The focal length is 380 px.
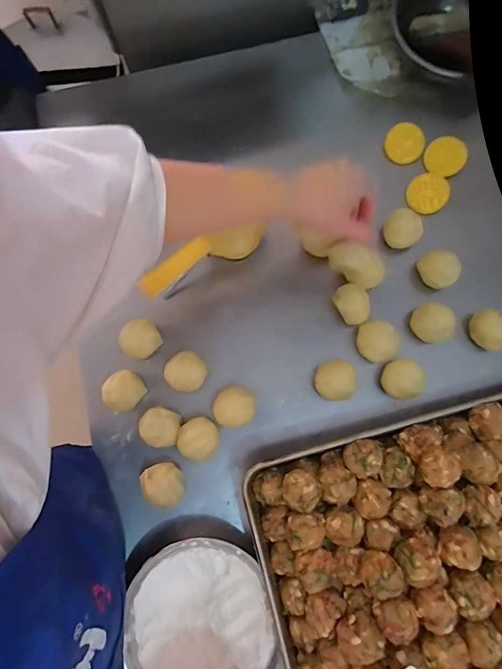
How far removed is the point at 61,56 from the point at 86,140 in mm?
869

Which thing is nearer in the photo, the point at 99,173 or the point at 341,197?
the point at 99,173

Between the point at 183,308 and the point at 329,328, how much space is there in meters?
0.228

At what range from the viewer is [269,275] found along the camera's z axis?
59.4 centimetres

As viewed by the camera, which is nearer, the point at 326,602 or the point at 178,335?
the point at 326,602

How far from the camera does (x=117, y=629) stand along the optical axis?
380mm

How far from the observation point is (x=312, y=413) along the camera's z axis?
535mm

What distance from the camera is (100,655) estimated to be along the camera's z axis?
346 mm

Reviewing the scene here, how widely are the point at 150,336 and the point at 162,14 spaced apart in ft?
1.675

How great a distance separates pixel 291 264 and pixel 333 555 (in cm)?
39.3

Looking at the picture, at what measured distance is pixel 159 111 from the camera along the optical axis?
76.0cm

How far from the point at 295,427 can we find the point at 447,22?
0.694 m

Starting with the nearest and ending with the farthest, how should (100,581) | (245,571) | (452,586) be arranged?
1. (100,581)
2. (452,586)
3. (245,571)

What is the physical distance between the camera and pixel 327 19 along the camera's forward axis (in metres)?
0.650

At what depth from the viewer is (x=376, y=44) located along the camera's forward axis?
64.0 cm

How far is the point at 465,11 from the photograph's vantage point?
0.613 meters

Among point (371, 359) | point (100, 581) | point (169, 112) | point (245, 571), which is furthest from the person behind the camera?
point (169, 112)

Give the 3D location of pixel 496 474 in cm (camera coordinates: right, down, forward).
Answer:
(27.8, 15.9, 43.0)

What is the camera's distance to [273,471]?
471 millimetres

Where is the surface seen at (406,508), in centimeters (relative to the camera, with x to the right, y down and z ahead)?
(18.0, 20.1, 43.7)

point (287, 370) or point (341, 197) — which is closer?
point (341, 197)

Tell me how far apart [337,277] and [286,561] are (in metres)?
0.385

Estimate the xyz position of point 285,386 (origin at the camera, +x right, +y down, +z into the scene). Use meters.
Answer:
(0.051, 0.076, 0.557)
